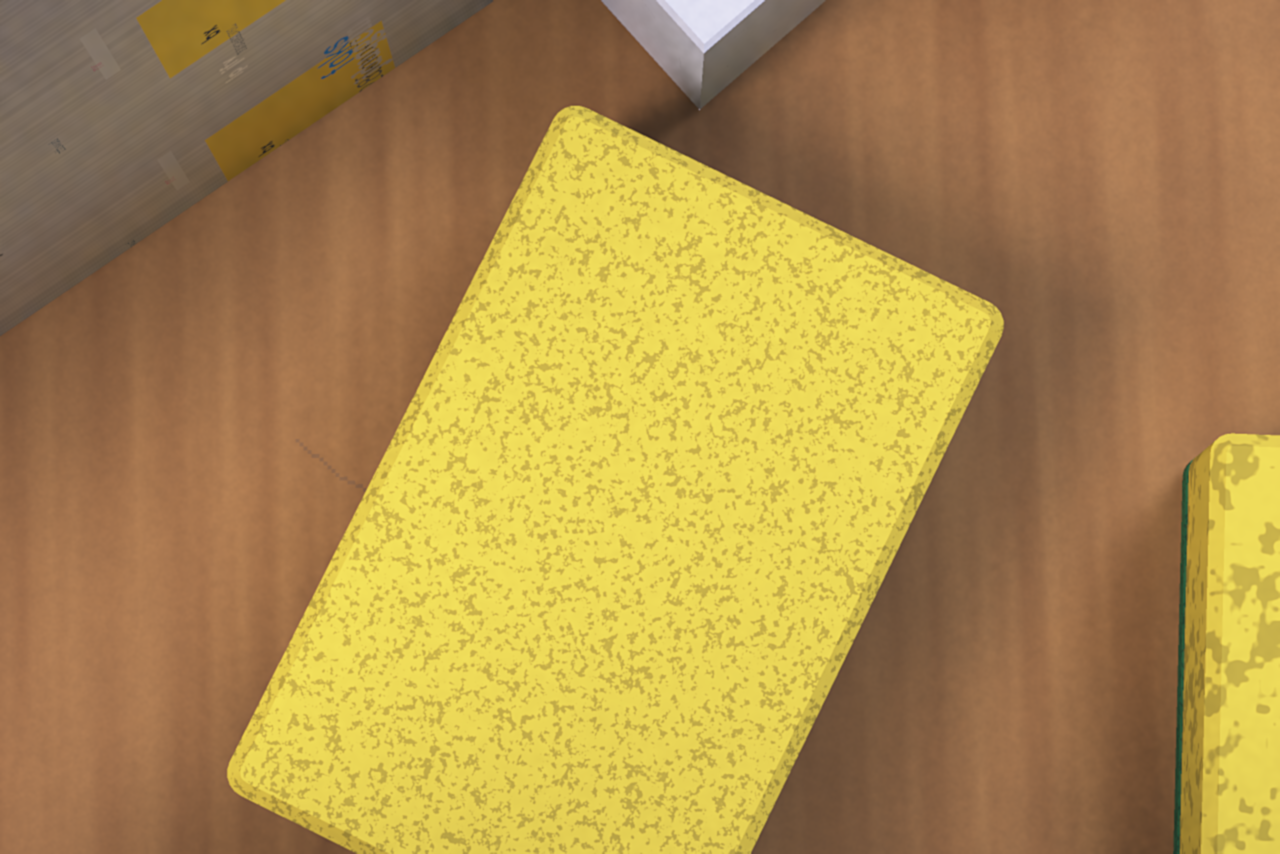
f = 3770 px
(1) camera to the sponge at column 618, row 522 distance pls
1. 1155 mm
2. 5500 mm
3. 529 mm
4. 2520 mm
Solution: 3
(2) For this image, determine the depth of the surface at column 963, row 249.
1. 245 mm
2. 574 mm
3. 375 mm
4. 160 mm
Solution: 2
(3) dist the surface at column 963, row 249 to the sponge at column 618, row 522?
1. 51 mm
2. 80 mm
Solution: 2
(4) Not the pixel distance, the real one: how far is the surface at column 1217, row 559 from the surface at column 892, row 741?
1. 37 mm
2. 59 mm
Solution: 2
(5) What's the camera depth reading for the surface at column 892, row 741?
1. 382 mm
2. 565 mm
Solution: 2
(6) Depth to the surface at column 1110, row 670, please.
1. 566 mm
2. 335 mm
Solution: 1
